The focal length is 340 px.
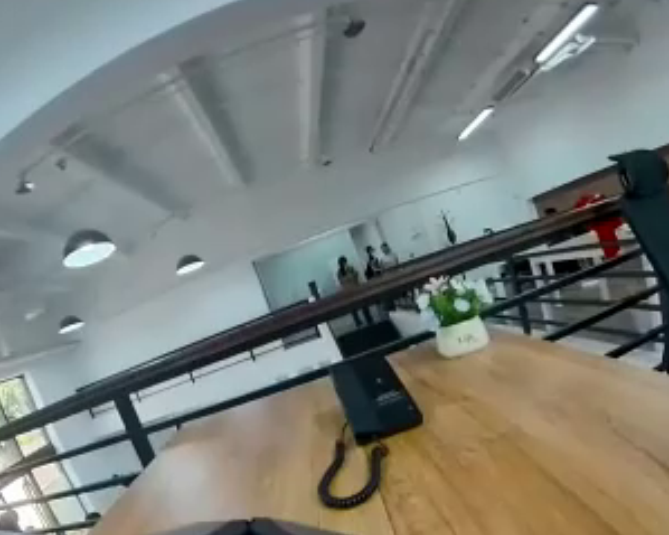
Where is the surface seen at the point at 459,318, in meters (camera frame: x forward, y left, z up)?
(0.814, -0.301, -0.113)

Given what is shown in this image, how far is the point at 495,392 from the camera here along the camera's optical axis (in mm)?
570

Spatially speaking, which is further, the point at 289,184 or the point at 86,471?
the point at 289,184

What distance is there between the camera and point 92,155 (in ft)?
11.368

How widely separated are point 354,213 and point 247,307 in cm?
264.8

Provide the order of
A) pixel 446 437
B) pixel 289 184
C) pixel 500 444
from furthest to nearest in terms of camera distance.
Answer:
1. pixel 289 184
2. pixel 446 437
3. pixel 500 444

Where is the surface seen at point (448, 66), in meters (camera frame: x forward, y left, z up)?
(4.561, -1.594, 2.733)

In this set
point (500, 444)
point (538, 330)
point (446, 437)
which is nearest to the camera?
point (500, 444)

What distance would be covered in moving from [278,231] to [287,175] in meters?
1.044

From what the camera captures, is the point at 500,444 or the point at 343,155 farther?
the point at 343,155

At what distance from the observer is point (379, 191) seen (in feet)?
21.736

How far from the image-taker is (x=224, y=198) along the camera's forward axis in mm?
6081

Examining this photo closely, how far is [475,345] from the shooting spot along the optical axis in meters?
0.820

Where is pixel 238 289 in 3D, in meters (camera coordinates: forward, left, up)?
(6.105, 1.750, -0.375)

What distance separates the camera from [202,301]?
19.409 ft

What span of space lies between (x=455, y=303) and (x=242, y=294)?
5661 mm

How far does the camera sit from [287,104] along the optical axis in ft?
15.525

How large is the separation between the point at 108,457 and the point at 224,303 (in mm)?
3395

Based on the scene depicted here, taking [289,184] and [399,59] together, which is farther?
[289,184]

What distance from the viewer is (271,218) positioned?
6.273 metres

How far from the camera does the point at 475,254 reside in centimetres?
120.9

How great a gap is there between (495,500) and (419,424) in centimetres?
22.7

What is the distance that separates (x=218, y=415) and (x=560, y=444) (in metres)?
0.918
